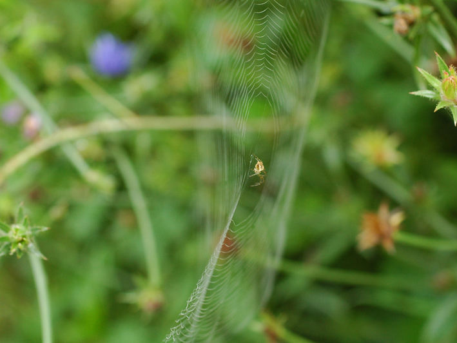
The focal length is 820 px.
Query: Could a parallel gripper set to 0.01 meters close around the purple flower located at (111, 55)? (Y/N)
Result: N
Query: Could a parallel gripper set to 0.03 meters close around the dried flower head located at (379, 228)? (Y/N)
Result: Y
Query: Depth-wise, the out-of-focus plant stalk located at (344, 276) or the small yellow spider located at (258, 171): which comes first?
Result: the small yellow spider
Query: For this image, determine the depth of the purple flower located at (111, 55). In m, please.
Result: roughly 0.427 meters
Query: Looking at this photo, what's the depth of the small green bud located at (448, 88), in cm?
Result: roughly 21.0 centimeters
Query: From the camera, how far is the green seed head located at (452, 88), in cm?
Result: roughly 21.0 centimeters
